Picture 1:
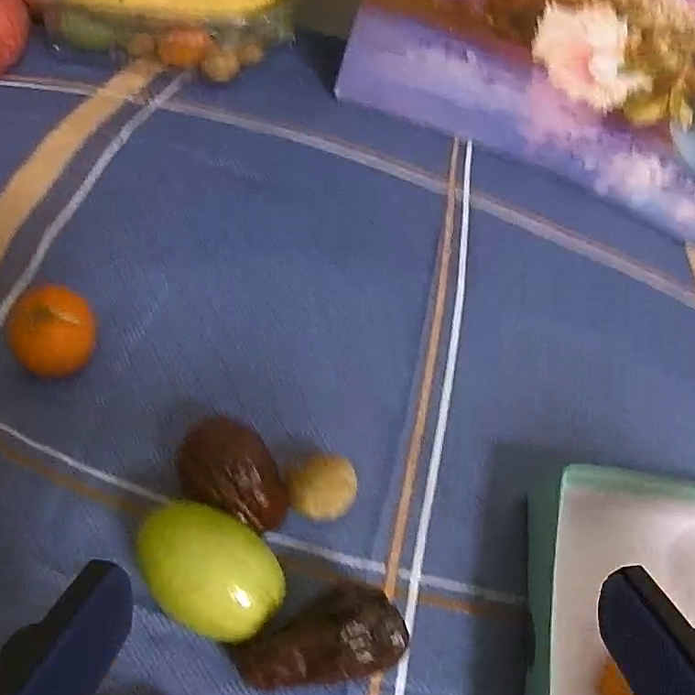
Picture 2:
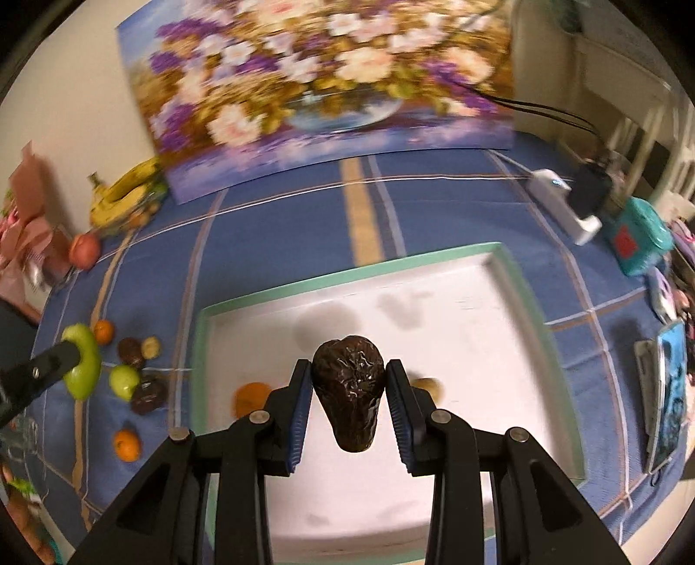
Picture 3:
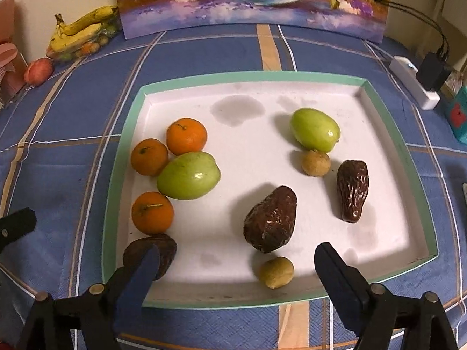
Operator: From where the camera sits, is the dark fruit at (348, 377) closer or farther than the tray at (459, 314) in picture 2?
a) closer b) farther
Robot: a)
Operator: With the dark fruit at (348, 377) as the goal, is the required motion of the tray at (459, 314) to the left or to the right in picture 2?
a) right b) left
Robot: b)
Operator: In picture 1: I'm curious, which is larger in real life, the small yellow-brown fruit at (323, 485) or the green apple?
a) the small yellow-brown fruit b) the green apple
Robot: b)
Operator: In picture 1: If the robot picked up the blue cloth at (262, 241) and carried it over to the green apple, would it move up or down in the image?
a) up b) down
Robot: b)
